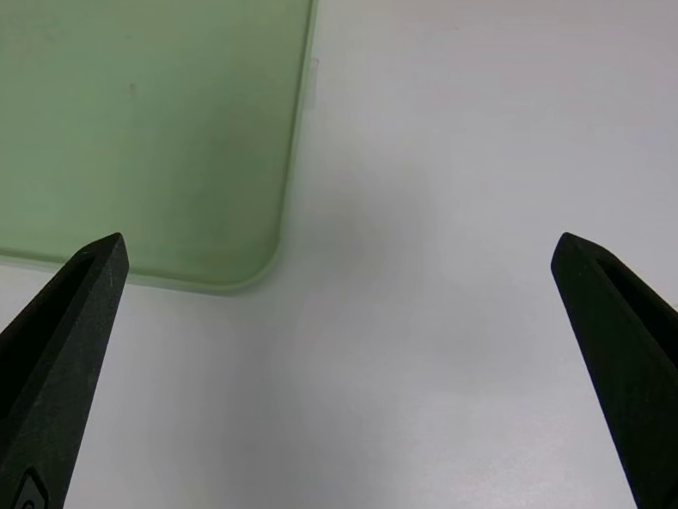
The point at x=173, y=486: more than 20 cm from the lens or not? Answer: Yes.
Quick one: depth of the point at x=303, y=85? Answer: About 32.5 cm.
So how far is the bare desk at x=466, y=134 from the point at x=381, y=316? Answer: About 11.1 cm.
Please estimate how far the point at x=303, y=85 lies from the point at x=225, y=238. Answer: About 9.9 cm.
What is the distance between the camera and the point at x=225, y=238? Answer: About 31.8 cm.
